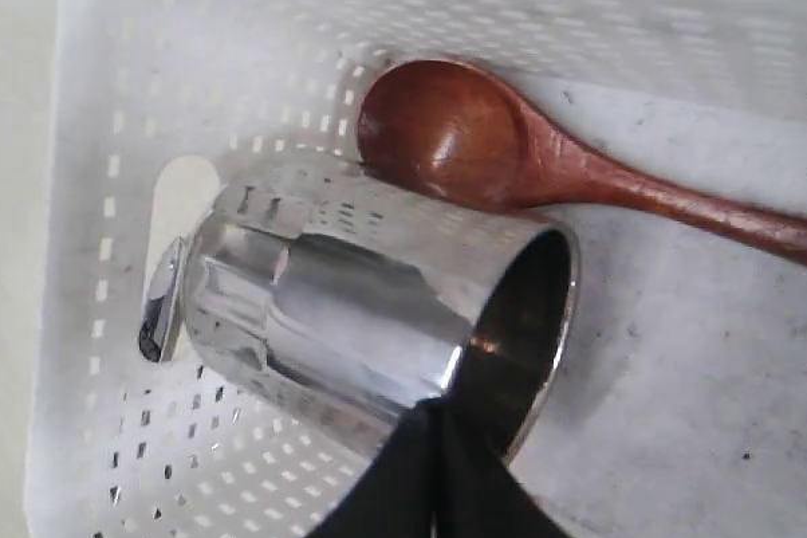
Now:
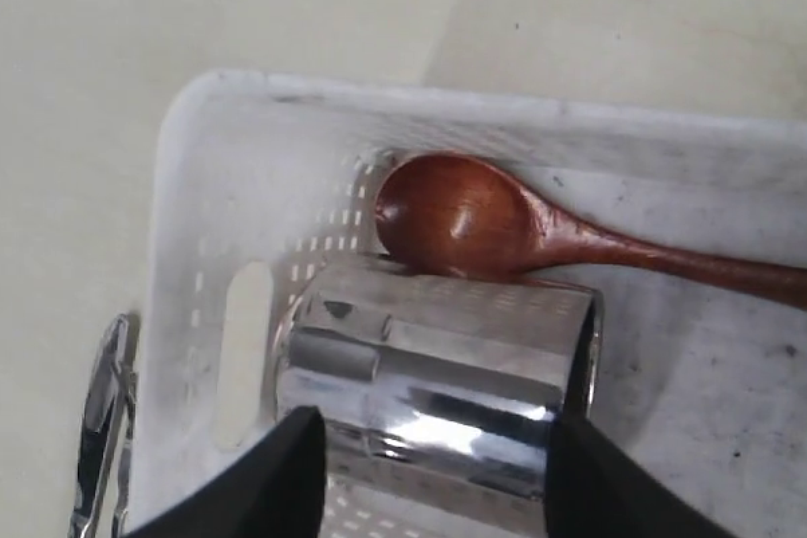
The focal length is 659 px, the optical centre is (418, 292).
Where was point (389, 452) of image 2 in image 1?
moved
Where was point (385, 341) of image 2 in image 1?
moved
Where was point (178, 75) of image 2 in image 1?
out of view
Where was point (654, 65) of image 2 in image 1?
out of view
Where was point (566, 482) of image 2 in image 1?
on the gripper
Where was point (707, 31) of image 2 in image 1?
out of view
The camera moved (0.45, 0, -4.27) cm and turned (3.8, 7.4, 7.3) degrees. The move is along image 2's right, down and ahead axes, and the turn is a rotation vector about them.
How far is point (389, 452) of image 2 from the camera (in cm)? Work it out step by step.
Same point in image 1: it moved, so can't triangulate
Estimated depth ≈ 16.2 cm
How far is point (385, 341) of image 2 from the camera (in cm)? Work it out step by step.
Same point in image 1: it moved, so can't triangulate
Estimated depth ≈ 16.2 cm
